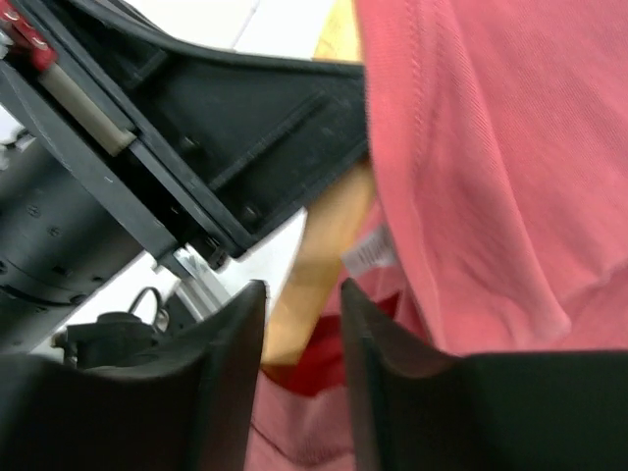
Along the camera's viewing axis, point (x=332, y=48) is 5.1 in out.
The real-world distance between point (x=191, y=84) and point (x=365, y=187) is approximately 2.7 in.
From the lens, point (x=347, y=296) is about 4.9 in away.
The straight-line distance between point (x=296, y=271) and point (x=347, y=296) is 1.4 in.
